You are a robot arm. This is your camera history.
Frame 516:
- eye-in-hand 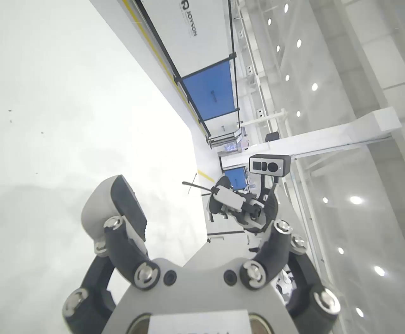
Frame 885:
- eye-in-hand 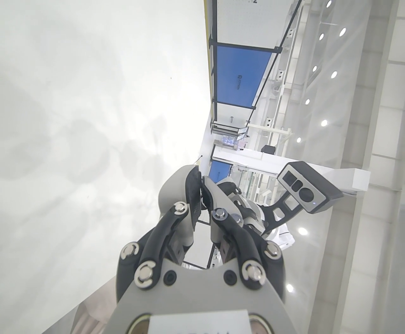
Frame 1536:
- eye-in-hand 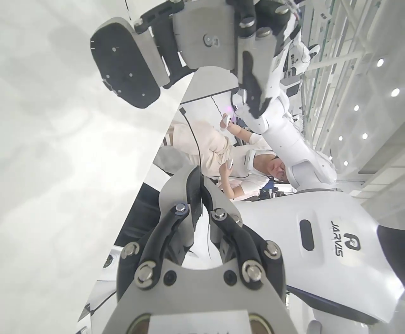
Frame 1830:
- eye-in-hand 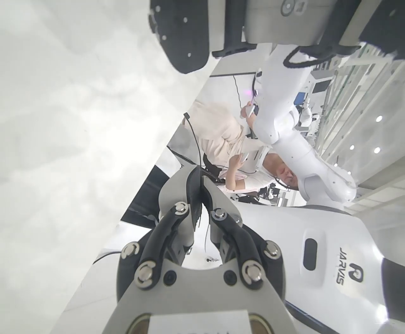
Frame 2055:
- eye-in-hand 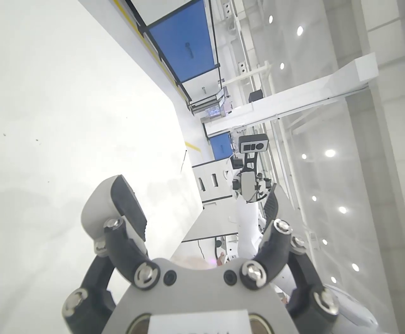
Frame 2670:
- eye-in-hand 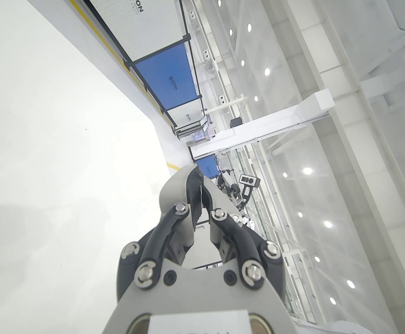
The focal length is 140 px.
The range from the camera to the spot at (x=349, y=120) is 2.21 m.
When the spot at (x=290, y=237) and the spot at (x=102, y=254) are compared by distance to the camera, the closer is the spot at (x=102, y=254).
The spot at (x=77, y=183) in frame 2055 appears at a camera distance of 0.19 m.
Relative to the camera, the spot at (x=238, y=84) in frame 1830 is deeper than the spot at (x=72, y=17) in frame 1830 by 1.95 m.
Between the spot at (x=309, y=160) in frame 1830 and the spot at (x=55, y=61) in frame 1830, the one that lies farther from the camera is the spot at (x=309, y=160) in frame 1830.
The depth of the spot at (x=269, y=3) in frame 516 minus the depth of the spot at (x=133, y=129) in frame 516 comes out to 3.65 m.
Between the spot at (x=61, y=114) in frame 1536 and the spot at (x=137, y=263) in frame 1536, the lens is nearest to the spot at (x=137, y=263) in frame 1536.
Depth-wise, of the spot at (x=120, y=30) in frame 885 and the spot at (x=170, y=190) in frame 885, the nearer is the spot at (x=170, y=190) in frame 885.
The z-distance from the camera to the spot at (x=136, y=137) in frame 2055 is 0.35 m.
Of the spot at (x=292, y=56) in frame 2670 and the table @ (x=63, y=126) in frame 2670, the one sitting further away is the spot at (x=292, y=56) in frame 2670.
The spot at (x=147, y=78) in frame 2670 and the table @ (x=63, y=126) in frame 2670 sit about 2.50 m from each other.
